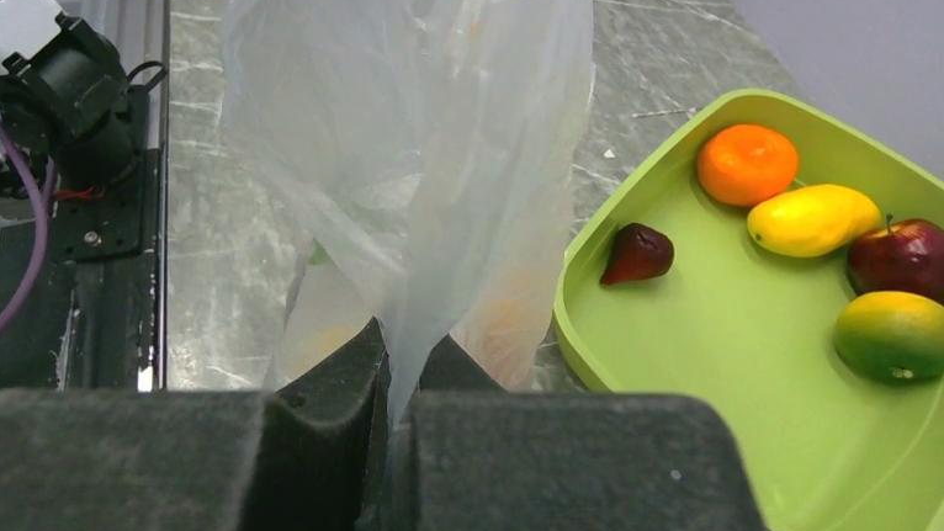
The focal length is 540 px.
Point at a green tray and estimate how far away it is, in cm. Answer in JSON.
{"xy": [710, 333], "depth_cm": 45.3}
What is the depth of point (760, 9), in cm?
66.3
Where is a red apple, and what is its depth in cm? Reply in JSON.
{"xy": [895, 258], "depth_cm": 43.8}
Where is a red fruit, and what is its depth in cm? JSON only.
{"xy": [641, 259], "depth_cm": 44.2}
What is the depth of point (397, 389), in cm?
8.2
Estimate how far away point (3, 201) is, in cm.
46.7
